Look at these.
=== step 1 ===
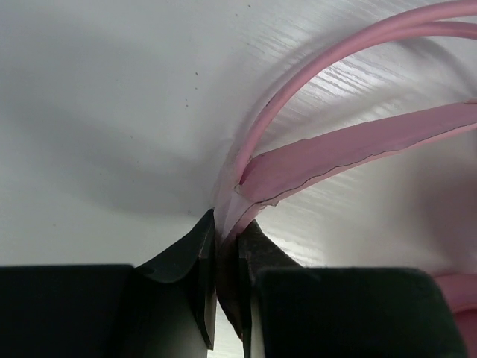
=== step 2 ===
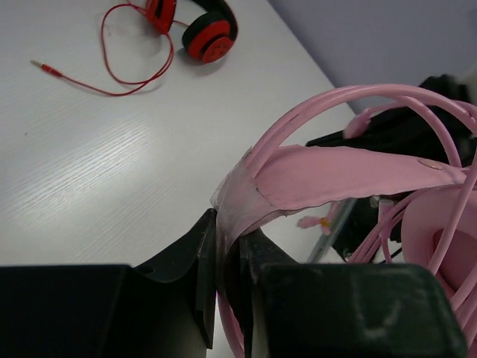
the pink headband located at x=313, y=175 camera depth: 12.2 centimeters
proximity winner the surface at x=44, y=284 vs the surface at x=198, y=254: the surface at x=44, y=284
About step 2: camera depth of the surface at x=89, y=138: 39.1 centimeters
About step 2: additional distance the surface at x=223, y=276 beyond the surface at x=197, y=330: 3.1 centimeters
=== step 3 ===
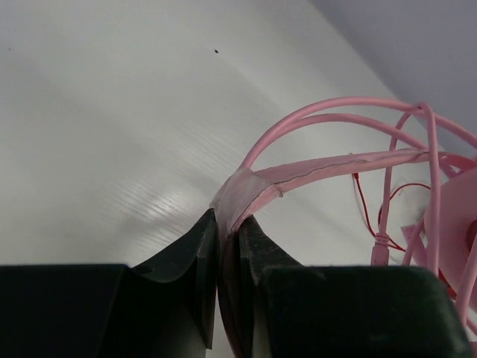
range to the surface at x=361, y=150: 43.3 centimeters
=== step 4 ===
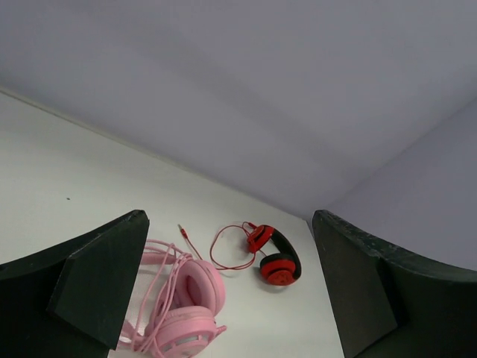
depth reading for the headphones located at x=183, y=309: 41.7 centimeters
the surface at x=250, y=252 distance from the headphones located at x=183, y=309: 36.4 centimeters
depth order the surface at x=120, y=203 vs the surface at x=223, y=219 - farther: the surface at x=223, y=219
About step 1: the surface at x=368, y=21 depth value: 13.2 centimeters
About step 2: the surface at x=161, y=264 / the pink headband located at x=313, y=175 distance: 7.2 centimeters
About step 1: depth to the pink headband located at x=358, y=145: 13.9 centimeters
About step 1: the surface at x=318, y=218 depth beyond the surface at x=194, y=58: 3.4 centimeters
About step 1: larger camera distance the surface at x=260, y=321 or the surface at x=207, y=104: the surface at x=207, y=104
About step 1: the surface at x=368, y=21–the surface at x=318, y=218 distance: 9.9 centimeters
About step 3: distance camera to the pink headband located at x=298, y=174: 12.5 centimeters
